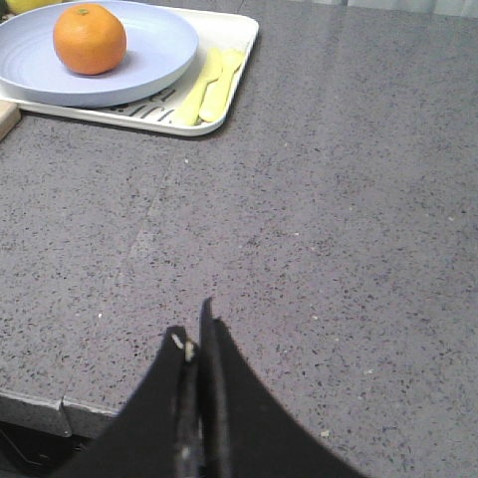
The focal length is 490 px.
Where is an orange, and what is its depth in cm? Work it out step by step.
Pixel: (90, 37)
Opposite edges: (53, 38), (125, 38)
Apparent size = 125 − 53 = 72 px
True size ≈ 7.1 cm
Depth = focal length × true size / apparent size = 490 × 7.1 / 72 = 48.3 cm
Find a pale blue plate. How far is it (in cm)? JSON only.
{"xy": [19, 57], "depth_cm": 54.3}
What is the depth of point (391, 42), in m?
0.598
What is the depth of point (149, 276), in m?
0.330
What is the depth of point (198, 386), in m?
0.096
